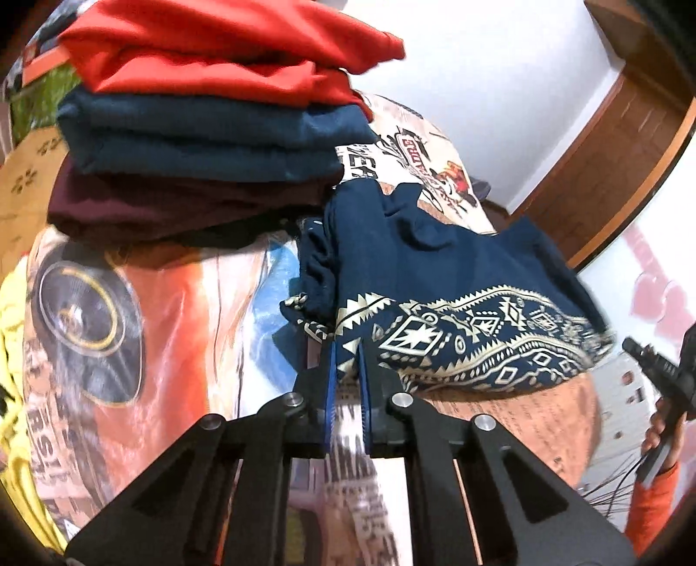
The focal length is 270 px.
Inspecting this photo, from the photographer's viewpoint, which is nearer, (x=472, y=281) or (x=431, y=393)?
(x=431, y=393)

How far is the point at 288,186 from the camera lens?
0.201m

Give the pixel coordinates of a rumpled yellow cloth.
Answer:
(13, 348)

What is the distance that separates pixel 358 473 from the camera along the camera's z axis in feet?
0.430

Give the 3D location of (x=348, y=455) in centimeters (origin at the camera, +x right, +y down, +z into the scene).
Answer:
(0.0, 10.7, 13.9)

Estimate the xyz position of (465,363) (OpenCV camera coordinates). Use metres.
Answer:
(0.077, 0.054, 0.157)

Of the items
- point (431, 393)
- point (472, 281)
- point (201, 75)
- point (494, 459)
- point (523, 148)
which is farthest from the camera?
point (523, 148)

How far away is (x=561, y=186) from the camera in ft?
4.934

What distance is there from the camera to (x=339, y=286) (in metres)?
0.158

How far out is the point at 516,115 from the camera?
1289mm

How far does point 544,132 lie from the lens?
4.541 ft

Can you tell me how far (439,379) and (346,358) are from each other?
0.075m

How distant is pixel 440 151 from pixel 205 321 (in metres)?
0.717

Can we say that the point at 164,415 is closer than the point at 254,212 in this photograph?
Yes

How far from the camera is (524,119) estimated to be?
1308 mm

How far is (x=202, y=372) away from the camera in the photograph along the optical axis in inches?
6.84

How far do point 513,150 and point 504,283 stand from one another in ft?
6.387

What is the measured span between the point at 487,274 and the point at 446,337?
0.141 metres
